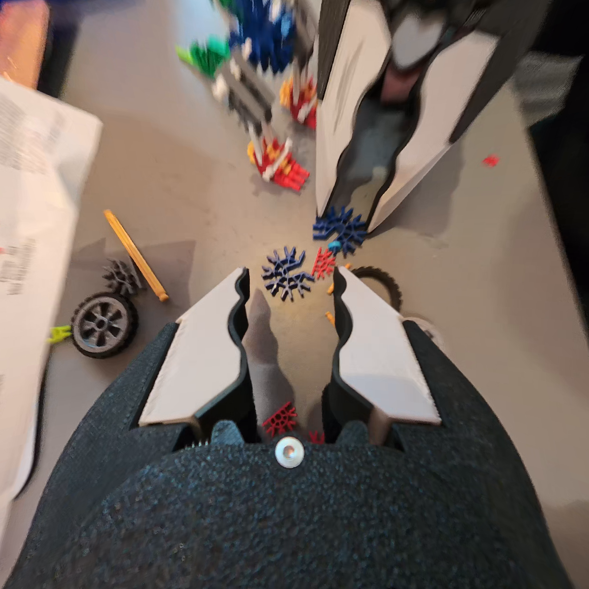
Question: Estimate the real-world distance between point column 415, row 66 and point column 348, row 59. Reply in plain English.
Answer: 54 mm or so.

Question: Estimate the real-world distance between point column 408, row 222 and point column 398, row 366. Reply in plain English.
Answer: 141 mm or so.

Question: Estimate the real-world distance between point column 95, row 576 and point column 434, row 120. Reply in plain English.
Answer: 195 mm or so.

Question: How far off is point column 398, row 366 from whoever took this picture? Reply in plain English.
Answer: The depth is 75 mm.

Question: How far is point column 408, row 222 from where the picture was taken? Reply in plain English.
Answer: Estimated at 183 mm.

